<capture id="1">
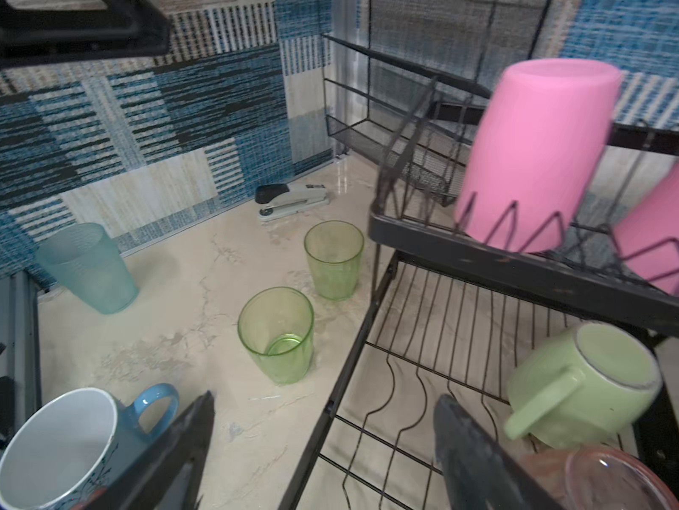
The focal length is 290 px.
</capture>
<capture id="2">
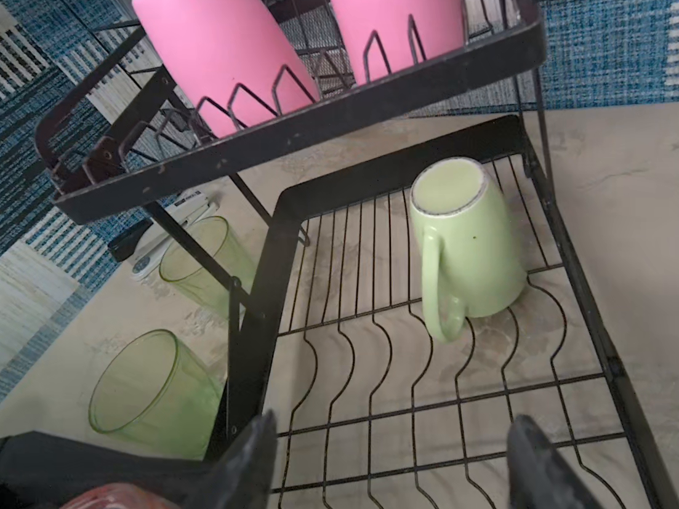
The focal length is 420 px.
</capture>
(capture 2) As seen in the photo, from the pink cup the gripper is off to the right.
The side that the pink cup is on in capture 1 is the right.
